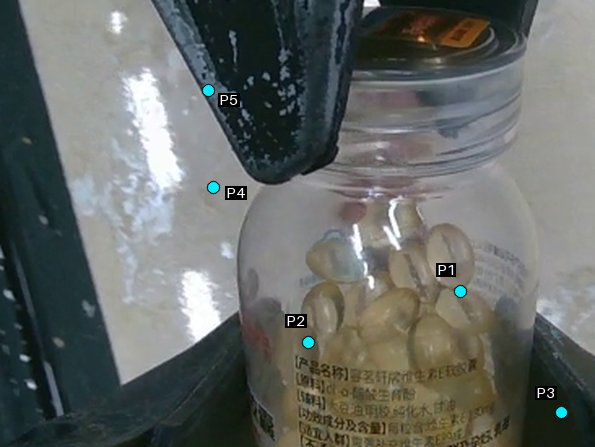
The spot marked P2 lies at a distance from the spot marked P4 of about 0.270 meters.
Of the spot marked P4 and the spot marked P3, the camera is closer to the spot marked P3.
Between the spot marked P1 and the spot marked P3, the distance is 0.024 meters.
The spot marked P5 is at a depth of 0.082 meters.
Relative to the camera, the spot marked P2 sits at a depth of 0.092 meters.
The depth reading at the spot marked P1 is 0.088 meters.
